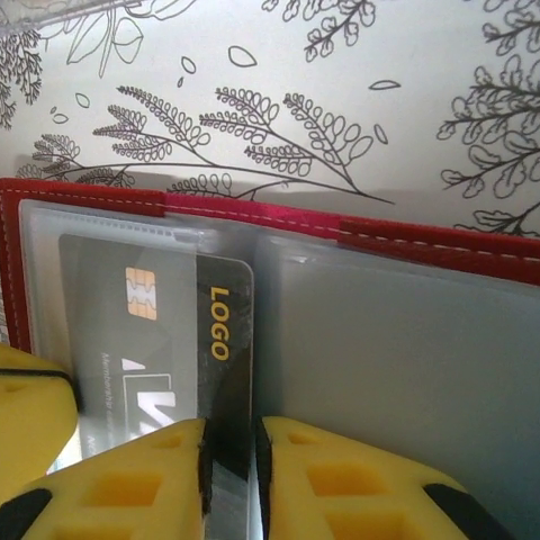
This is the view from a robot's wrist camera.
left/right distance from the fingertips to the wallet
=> 29 mm to the right.
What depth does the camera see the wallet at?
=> About 67 mm.
